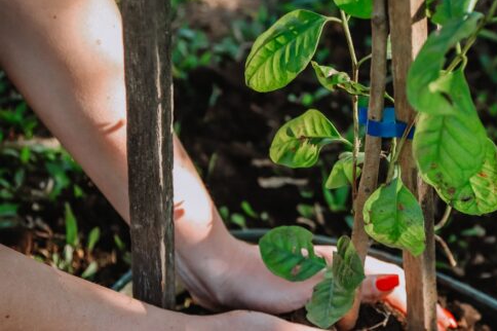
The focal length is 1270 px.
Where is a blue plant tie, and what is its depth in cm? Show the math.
Position in the image: (384, 124)
Edges: (358, 117), (414, 133)
Size in the image = √((414 - 358)² + (133 - 117)²) = 58 px
Physical size ≈ 4.5 cm
Depth = focal length × physical size / size in the image = 1270 × 4.5 / 58 = 98.5 cm
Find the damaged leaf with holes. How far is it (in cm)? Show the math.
Position in the image: (291, 253)
Edges: (263, 236), (319, 270)
Size in the image = √((319 - 263)² + (270 - 236)²) = 66 px
Physical size ≈ 5.6 cm
Depth = focal length × physical size / size in the image = 1270 × 5.6 / 66 = 107.8 cm
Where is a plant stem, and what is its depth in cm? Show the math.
Position in the image: (354, 103)
Edges: (342, 10), (354, 197)
Size in the image = √((354 - 342)² + (197 - 10)²) = 187 px
Physical size ≈ 15.6 cm
Depth = focal length × physical size / size in the image = 1270 × 15.6 / 187 = 105.9 cm
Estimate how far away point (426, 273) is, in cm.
107.3
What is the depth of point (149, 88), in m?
0.991
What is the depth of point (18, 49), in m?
1.212
